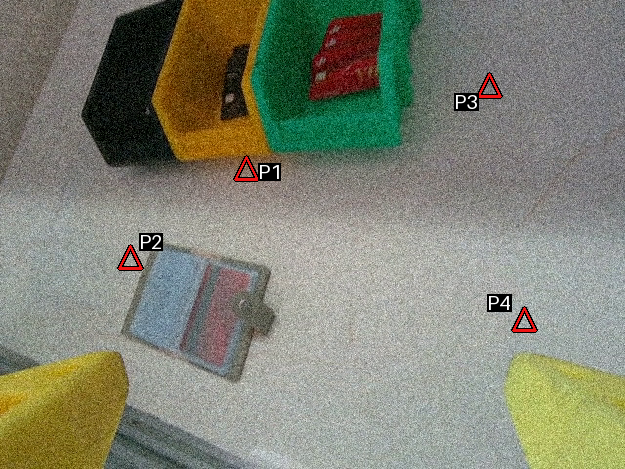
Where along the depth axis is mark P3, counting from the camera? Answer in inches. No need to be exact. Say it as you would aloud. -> twelve inches
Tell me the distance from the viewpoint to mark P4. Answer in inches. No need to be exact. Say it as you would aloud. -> ten inches
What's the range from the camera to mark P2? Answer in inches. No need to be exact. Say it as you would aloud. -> seventeen inches
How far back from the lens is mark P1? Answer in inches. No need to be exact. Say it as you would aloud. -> sixteen inches
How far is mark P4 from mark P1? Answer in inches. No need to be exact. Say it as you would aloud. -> eleven inches
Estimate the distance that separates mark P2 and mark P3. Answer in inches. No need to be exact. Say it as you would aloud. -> sixteen inches
